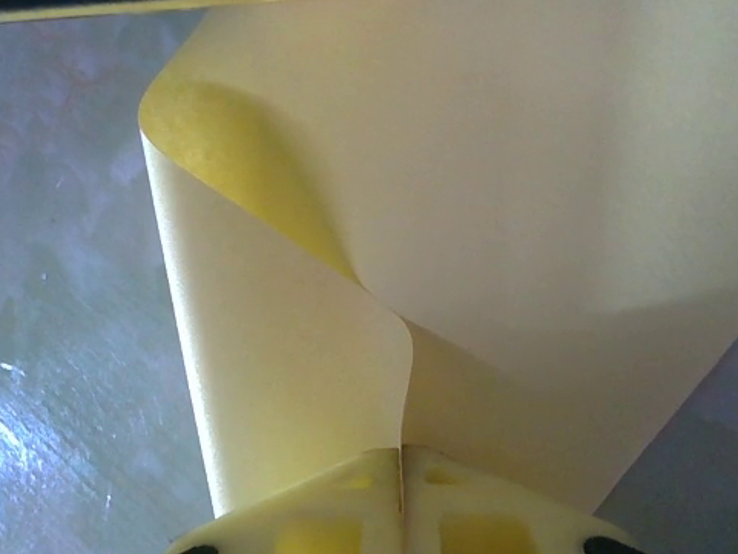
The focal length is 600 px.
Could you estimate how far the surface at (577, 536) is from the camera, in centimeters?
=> 6.5 cm
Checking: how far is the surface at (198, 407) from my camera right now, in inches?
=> 4.7 in
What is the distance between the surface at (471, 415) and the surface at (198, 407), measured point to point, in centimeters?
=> 5.6 cm
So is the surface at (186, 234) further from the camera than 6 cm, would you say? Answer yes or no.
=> Yes
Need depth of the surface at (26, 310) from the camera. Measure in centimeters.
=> 14.3 cm
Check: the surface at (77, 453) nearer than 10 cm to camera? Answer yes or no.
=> No
